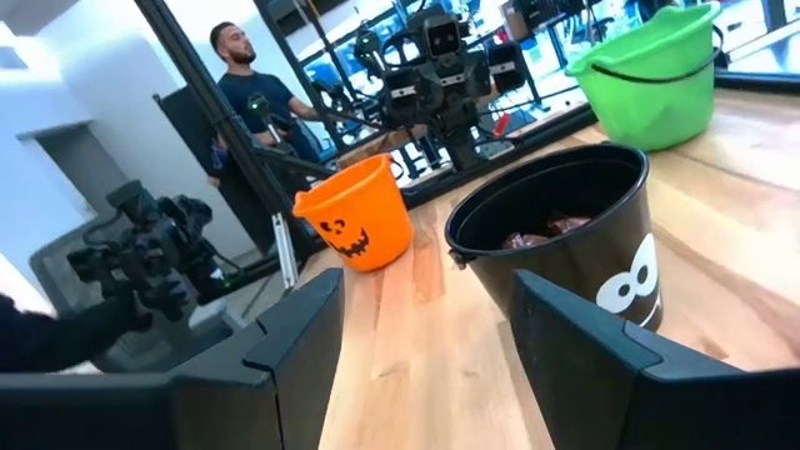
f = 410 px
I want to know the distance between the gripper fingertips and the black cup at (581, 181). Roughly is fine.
About 27 cm from the black cup at (581, 181).
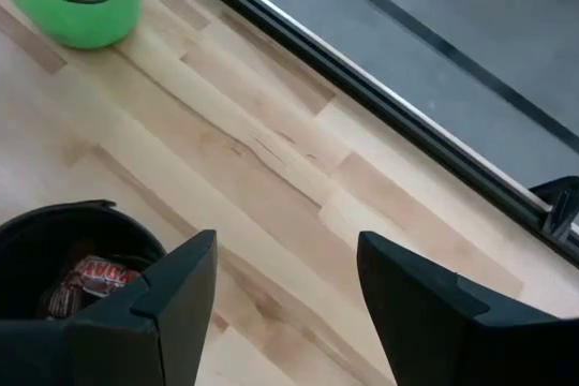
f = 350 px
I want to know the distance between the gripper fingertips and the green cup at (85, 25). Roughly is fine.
About 35 cm from the green cup at (85, 25).
